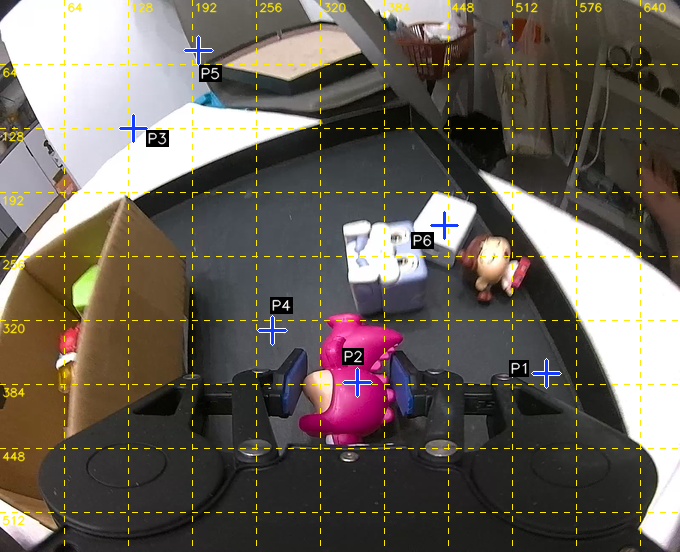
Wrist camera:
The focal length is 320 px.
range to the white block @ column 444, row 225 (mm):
215
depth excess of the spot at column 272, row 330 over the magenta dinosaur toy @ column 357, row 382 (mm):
96
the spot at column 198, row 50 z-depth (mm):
603
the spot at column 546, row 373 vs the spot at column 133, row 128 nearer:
spot at column 546, row 373
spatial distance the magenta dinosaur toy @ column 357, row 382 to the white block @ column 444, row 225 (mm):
141
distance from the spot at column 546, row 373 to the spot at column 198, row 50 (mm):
951
